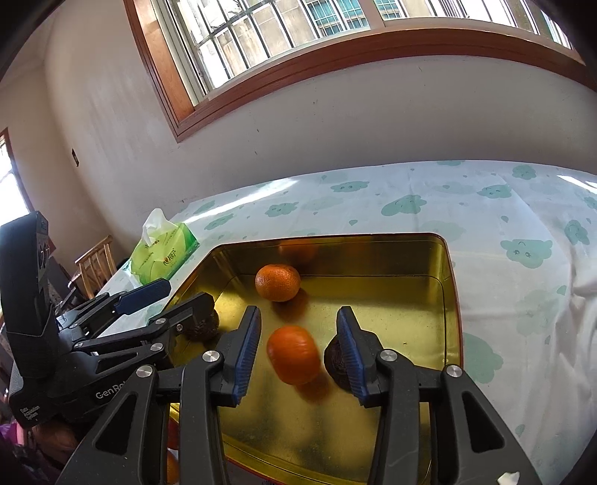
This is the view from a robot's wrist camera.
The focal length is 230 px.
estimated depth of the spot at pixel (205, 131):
649 mm.
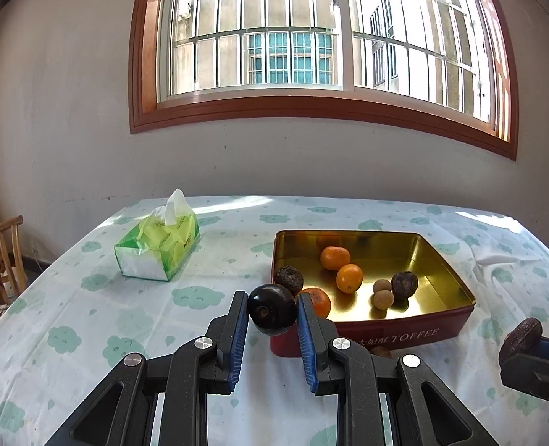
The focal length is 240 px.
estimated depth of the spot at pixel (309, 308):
103 mm.
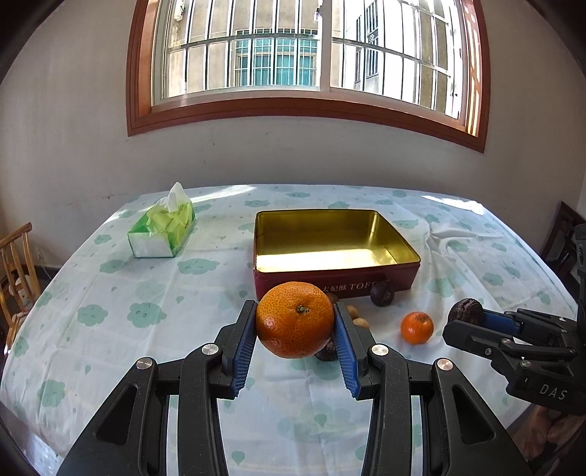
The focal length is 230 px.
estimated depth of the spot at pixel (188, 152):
704 mm.
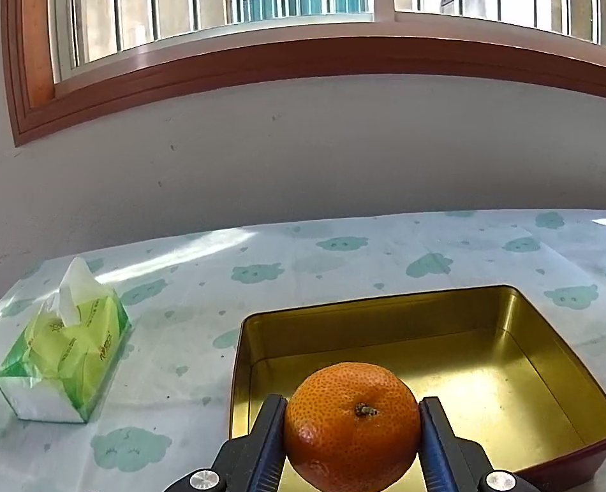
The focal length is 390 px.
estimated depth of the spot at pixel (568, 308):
342 mm.
